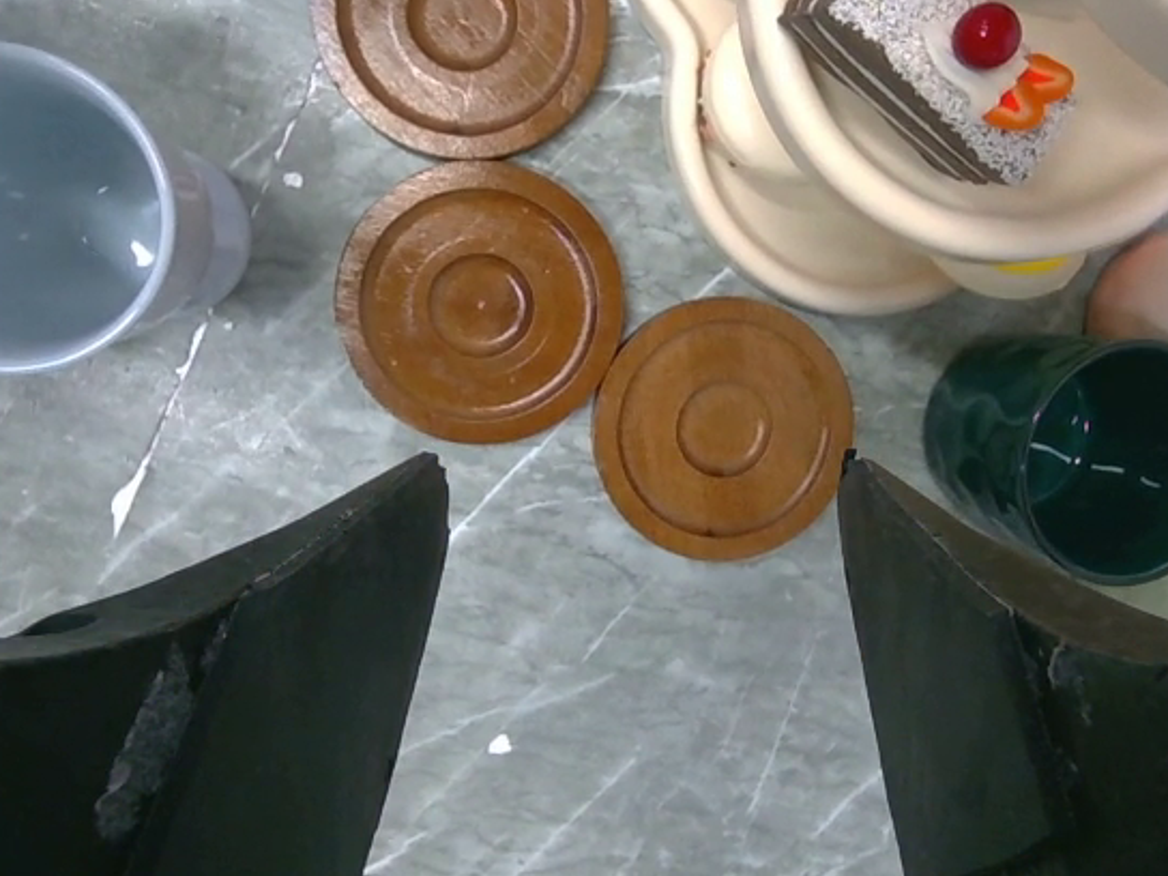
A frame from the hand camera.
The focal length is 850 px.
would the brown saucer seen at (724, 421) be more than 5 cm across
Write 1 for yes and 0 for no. 1
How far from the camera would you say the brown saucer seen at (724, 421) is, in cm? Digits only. 35.0
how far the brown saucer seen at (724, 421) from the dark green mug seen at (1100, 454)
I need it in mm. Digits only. 165
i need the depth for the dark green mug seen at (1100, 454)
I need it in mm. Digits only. 364
